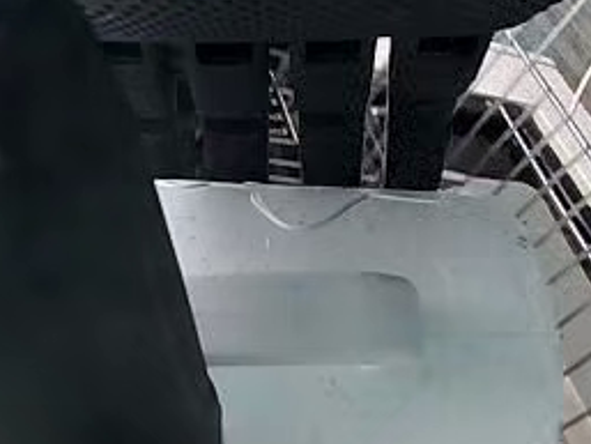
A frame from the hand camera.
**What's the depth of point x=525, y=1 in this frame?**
8.3 cm

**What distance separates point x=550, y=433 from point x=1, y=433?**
10.2 cm

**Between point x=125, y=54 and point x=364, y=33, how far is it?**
5.0 cm

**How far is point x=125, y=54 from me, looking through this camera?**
12.4 cm

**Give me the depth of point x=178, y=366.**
6.3 cm

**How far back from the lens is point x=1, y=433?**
5.2 cm

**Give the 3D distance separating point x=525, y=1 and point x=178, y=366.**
5.8 cm

